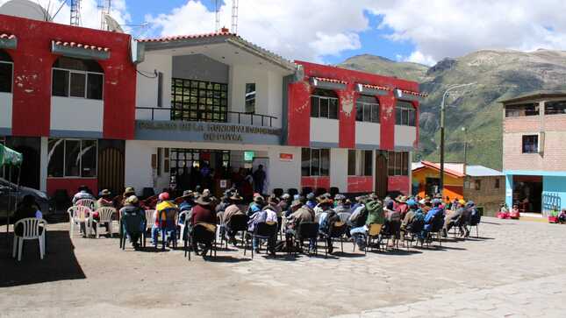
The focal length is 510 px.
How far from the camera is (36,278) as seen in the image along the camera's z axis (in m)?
9.57

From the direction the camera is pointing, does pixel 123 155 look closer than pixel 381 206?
No

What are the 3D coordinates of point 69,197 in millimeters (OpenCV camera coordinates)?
(-8638, 1564, 20719)

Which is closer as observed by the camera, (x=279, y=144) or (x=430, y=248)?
(x=430, y=248)

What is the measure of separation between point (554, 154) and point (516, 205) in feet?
16.9

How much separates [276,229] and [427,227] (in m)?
5.59

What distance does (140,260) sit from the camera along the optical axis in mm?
11742

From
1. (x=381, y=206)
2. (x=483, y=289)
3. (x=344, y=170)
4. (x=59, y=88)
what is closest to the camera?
(x=483, y=289)

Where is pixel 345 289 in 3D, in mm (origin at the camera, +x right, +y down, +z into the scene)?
(1181, 2479, 9695)

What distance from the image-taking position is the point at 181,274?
10.4m

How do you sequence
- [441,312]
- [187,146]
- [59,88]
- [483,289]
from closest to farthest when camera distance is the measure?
[441,312], [483,289], [59,88], [187,146]

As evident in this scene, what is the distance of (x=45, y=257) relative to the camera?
38.2ft

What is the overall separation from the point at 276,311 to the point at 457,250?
957 centimetres

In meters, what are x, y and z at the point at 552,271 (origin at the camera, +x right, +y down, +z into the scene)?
(6.67, 2.78, 12.67)

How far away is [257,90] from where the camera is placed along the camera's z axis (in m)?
27.0

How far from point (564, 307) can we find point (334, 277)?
426 cm

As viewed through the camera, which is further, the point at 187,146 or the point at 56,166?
the point at 187,146

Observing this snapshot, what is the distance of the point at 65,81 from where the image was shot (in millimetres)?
20734

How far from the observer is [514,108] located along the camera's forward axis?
40219 millimetres

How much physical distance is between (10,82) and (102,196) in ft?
25.5

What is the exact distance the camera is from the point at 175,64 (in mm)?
25734

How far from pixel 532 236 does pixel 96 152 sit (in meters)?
18.1

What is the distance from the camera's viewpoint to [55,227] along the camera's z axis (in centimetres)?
1688
